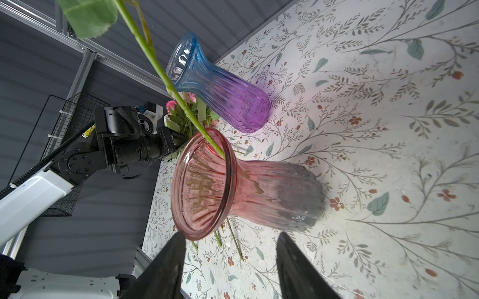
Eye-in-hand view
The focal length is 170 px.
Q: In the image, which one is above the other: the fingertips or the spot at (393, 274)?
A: The fingertips.
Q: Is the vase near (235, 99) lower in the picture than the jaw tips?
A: No.
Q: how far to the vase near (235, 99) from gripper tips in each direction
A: Right by 0.5 inches, then up by 0.6 inches, then forward by 10.7 inches.
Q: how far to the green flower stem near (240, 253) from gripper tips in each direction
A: Right by 0.9 inches, then down by 10.4 inches, then forward by 6.3 inches.
